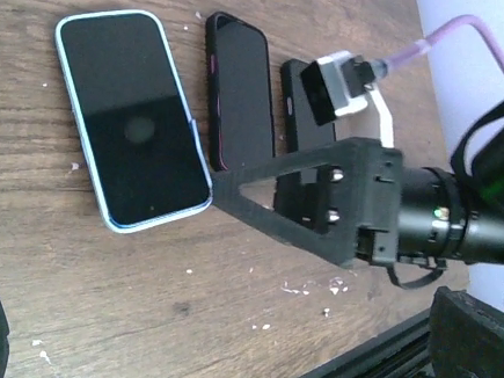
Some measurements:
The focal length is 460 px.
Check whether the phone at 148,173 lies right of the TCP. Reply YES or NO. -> NO
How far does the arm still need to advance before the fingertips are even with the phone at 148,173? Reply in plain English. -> The phone at 148,173 lies ahead of the gripper tips, along the gripper axis, by 0.211m.
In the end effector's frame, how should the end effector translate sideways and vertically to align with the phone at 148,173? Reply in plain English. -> To center the phone at 148,173 on the tool axis, the gripper moves 0.046m to the left and 0.074m down.
